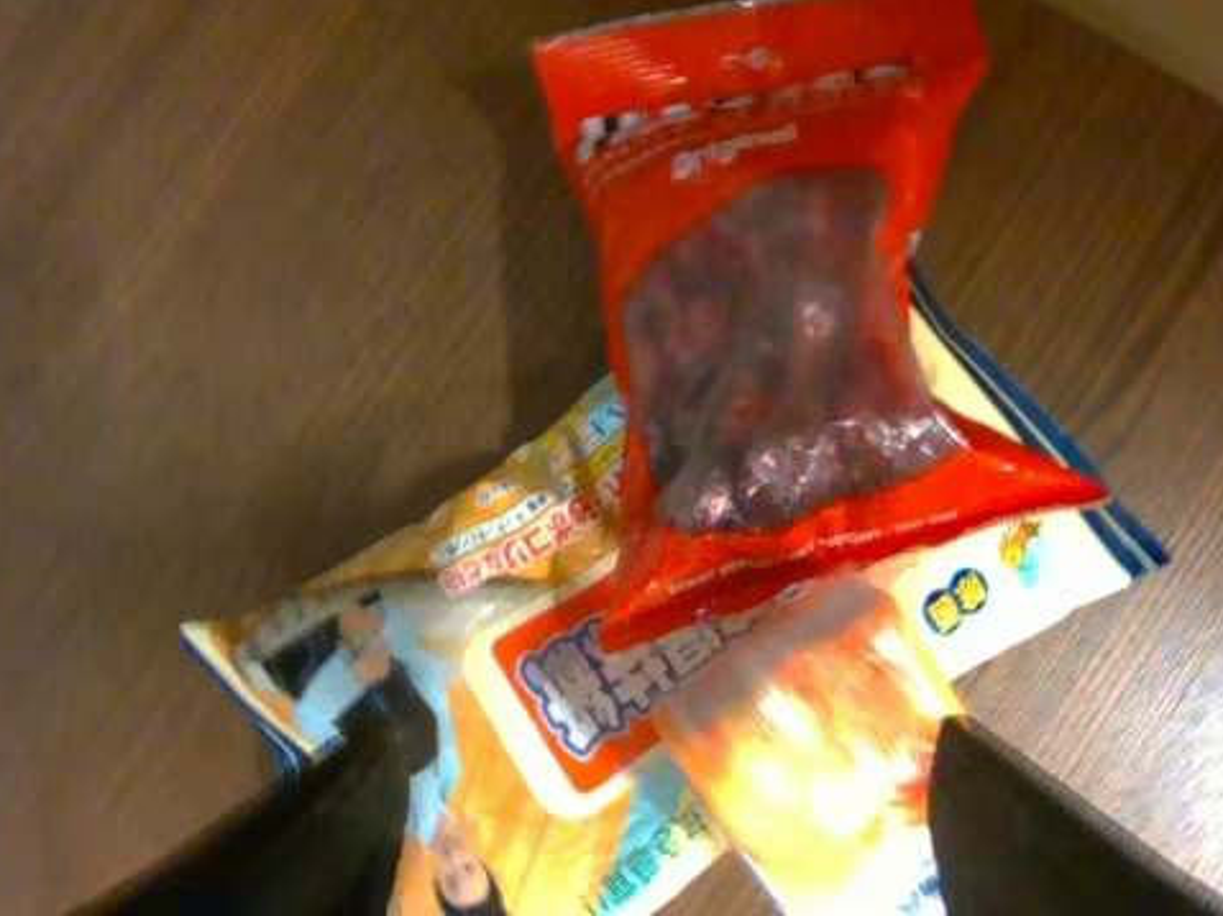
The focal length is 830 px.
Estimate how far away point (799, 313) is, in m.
0.181
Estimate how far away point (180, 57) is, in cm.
27.7
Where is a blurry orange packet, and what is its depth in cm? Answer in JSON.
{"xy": [804, 738], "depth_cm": 15.8}
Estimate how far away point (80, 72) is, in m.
0.278
